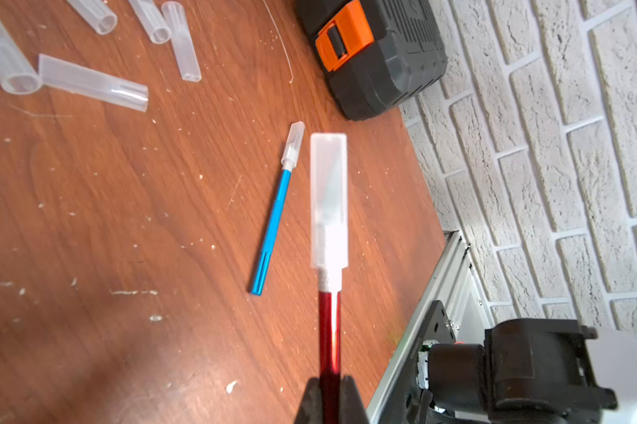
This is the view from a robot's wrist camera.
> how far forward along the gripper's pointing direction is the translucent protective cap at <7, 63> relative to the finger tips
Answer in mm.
72 millimeters
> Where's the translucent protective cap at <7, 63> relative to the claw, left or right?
left
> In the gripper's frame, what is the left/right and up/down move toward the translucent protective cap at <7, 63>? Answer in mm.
137 millimeters to the left; 95 millimeters up
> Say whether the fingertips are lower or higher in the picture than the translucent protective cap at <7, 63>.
lower
